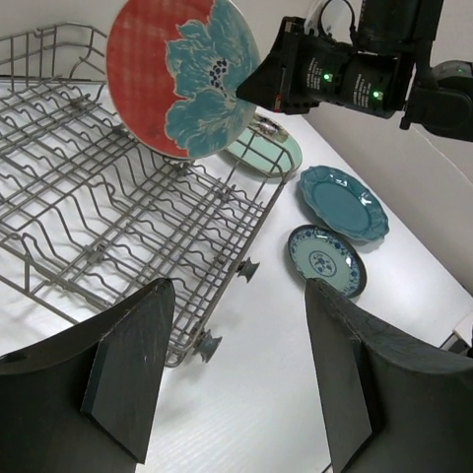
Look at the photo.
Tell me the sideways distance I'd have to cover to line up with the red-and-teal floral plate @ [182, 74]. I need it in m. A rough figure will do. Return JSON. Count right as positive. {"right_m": -0.08}
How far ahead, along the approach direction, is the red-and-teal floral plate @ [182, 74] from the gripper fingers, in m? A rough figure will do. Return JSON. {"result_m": 0.40}
